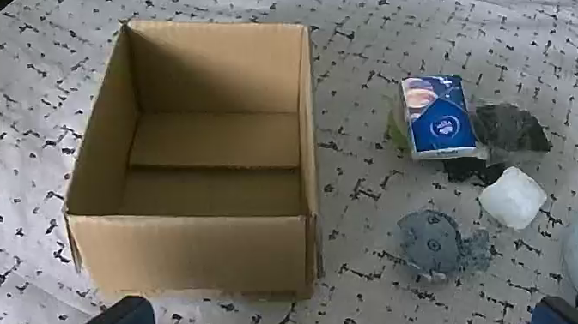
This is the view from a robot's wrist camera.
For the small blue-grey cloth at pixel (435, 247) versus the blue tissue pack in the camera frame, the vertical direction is down.
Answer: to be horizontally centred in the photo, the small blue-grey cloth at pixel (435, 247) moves left.
